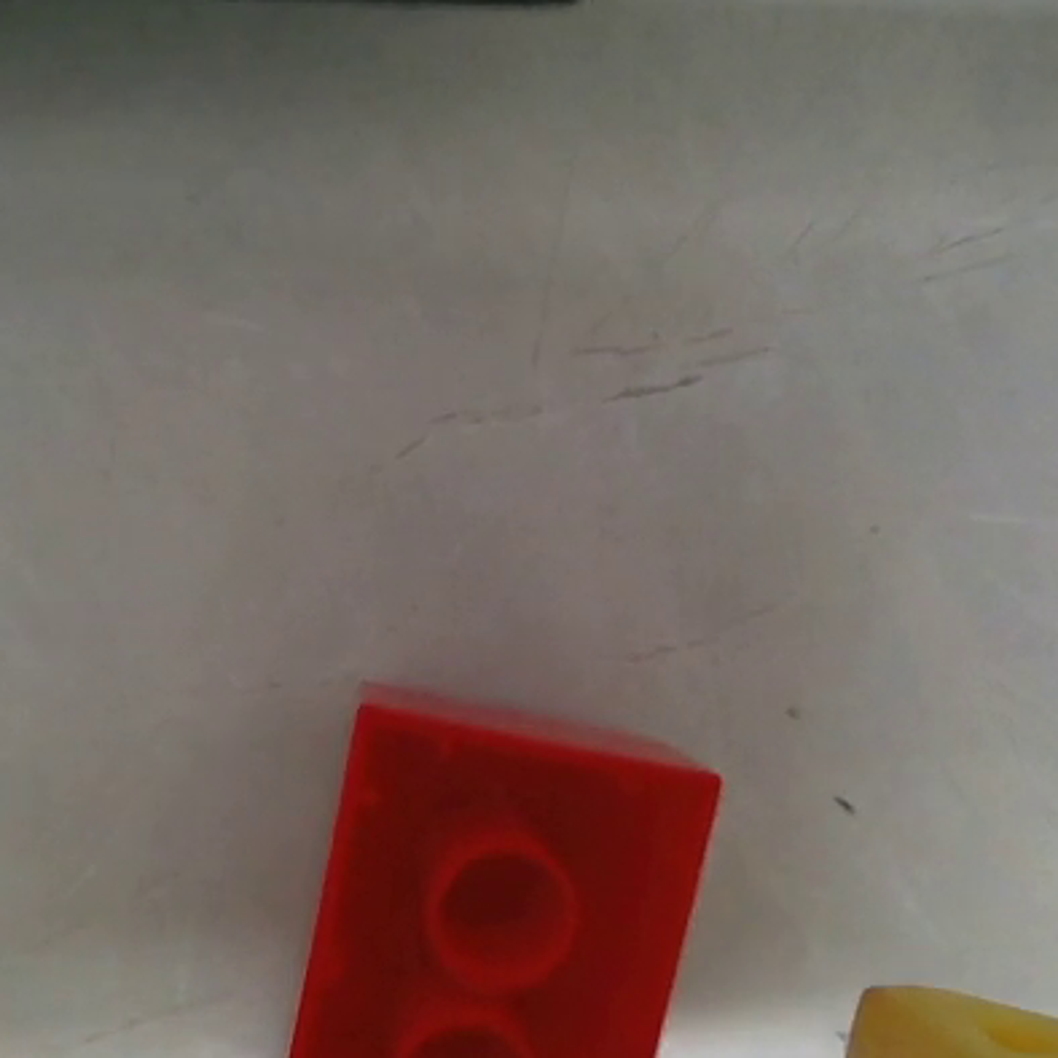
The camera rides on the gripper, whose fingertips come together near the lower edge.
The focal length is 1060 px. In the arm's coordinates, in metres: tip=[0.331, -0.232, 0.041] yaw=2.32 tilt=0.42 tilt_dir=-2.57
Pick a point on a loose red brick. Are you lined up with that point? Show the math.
Loose red brick: at (492, 978)
Spot straight below the gripper: (412, 1046)
Error right in the image: about 0.007 m
Error up in the image: about 0.007 m
Image right, in the arm's axes = (cos(yaw), sin(yaw)) = (cos(2.32), sin(2.32)) = (-0.681, 0.732)
Image up, in the arm's axes = (-sin(yaw), cos(yaw)) = (-0.732, -0.681)
Move = error right * image right + error up * image up = 0.007 * (-0.681, 0.732) + 0.007 * (-0.732, -0.681) = (-0.010, 0.000) m
Target = tip + move = (0.331, -0.232) + (-0.010, 0.000) = (0.321, -0.232) m
Length of the move = sqrt((-0.010)^2 + 0.000^2) = 0.010 m
Lined up (within 0.02 m)? 0.010 < 0.02, so yes
